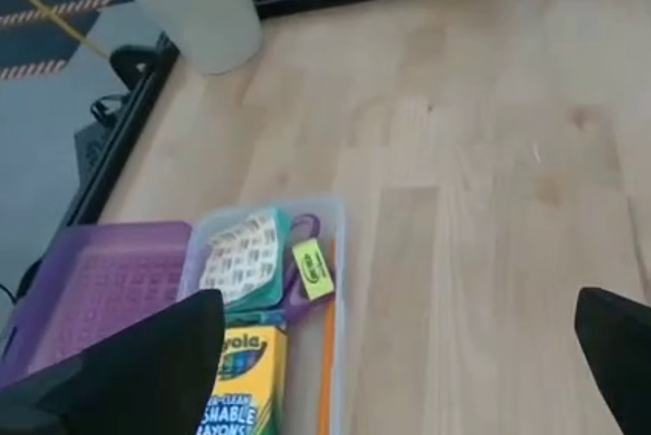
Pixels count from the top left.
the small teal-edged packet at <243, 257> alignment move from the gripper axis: Left by 10.0 cm; down by 10.0 cm.
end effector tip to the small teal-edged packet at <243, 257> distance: 29.6 cm.
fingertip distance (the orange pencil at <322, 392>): 25.8 cm.
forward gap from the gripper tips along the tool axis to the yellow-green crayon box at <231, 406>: 16.4 cm.
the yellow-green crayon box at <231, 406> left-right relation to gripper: Left.
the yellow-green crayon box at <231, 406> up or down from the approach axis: Down.
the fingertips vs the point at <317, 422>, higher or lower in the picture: Higher.
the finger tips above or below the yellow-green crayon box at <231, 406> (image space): Above.
